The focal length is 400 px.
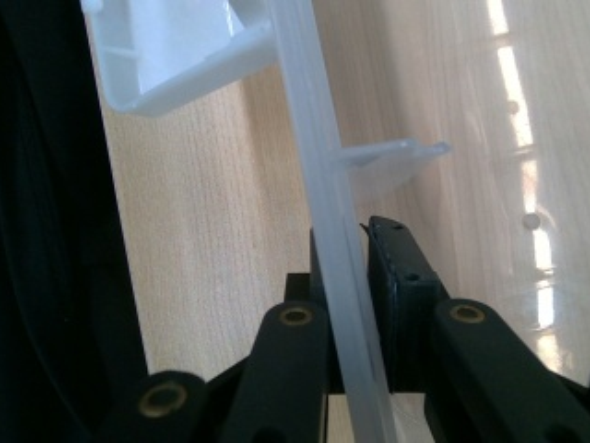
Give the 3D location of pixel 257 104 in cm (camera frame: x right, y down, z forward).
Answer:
(-1.5, -4.6, 15.9)

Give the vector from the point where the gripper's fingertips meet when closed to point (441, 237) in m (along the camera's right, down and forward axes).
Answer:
(0.040, 0.000, 0.039)

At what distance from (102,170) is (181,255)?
5.5 centimetres

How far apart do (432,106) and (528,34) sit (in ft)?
0.15

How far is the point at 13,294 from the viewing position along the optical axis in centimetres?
17.0

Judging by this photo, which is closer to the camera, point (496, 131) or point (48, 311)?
point (496, 131)

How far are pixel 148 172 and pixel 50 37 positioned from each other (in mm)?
82

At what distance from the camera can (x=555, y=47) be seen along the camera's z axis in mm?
147

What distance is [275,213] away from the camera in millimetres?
158

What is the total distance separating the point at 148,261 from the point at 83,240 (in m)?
0.04

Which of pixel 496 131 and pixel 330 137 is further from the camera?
pixel 496 131

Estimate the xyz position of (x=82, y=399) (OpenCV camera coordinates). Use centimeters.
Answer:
(-9.7, 8.2, 19.0)

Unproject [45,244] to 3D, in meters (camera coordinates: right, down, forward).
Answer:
(-0.103, 0.010, 0.173)

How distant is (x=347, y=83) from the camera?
0.509ft

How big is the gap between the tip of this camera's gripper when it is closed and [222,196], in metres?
0.07

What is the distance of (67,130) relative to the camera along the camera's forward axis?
178 millimetres

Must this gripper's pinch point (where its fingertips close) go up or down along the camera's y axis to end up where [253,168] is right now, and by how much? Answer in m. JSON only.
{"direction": "up", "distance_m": 0.027}

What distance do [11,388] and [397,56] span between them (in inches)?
8.17

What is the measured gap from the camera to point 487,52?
5.89 inches

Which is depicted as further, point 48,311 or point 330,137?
point 48,311

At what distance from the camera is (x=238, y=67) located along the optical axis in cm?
8.0

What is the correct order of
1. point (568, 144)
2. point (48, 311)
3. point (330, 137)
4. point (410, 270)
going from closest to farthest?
point (330, 137) < point (410, 270) < point (568, 144) < point (48, 311)

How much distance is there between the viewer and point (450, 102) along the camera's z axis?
151 mm

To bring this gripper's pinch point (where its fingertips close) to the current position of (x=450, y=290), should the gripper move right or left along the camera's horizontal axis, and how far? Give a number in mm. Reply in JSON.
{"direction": "right", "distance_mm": 43}

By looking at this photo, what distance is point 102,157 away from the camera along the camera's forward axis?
179mm

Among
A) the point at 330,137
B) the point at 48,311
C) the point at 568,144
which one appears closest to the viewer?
the point at 330,137

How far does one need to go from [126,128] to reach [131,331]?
89mm
